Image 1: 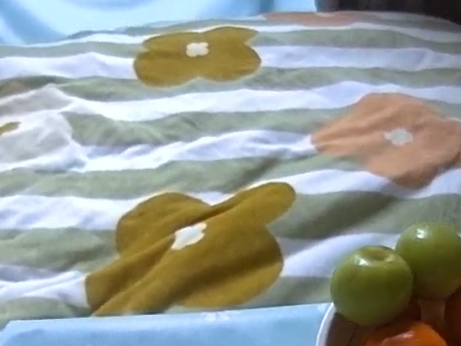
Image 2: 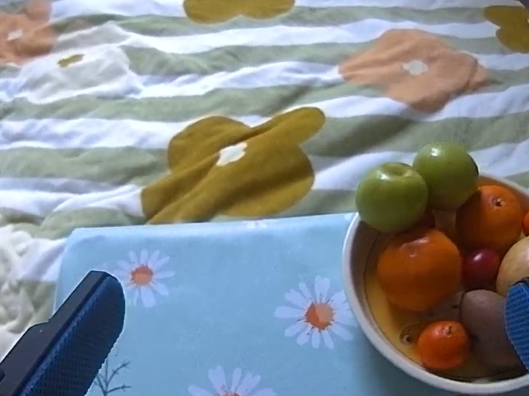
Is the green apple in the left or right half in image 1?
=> Right.
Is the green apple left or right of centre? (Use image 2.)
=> Right.
